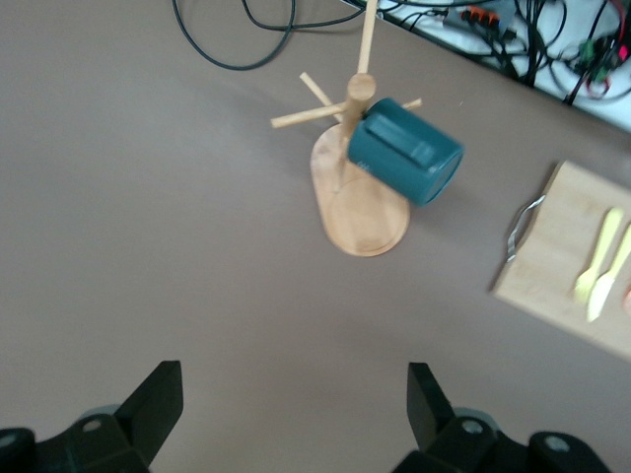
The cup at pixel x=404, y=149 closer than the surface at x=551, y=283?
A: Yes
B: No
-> A
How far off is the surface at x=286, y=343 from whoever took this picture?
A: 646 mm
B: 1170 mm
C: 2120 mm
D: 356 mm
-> A
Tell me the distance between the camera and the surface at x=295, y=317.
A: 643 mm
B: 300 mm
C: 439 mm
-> A
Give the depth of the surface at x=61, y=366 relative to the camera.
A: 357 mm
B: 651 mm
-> B
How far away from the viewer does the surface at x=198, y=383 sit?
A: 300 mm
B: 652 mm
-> B
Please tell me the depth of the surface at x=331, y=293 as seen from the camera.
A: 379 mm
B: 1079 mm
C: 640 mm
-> C
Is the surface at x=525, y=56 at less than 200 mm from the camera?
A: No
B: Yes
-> A
